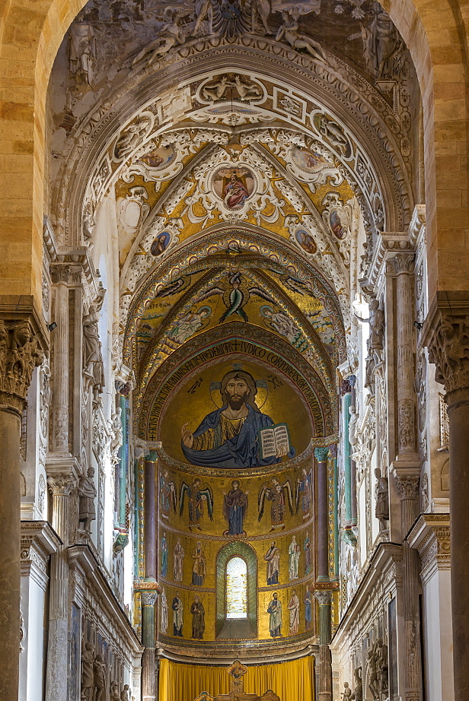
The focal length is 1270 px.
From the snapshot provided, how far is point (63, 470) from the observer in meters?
19.9

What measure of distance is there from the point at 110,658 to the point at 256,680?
28.3 ft

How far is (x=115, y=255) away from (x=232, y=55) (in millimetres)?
6824

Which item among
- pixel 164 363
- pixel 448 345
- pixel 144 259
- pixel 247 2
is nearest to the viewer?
pixel 448 345

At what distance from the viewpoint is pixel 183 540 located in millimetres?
35193

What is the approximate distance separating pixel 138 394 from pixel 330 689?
8.80m

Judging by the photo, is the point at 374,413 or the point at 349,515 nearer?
the point at 374,413

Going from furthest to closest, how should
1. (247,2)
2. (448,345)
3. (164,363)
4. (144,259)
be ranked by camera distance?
(164,363) > (144,259) > (247,2) > (448,345)

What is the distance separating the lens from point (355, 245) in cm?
2664

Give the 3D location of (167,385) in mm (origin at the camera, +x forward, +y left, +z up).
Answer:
(34196, 1820, -956)

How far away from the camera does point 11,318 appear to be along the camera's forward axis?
11.0 meters

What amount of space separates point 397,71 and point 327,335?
11.4m

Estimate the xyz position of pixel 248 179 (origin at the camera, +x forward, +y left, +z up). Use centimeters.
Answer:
(2749, -31, 372)

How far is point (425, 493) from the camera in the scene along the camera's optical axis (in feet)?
63.6

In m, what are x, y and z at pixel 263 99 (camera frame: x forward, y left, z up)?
(23.13, -0.52, 4.59)

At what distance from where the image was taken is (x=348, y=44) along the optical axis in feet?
70.4

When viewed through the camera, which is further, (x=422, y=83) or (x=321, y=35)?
(x=321, y=35)

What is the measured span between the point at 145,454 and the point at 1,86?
22.2 meters

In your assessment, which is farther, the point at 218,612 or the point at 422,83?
the point at 218,612

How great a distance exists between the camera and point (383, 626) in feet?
70.6

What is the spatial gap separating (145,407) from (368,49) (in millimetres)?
14418

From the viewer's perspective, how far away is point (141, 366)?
32474 mm

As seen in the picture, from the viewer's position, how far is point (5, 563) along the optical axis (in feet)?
34.0
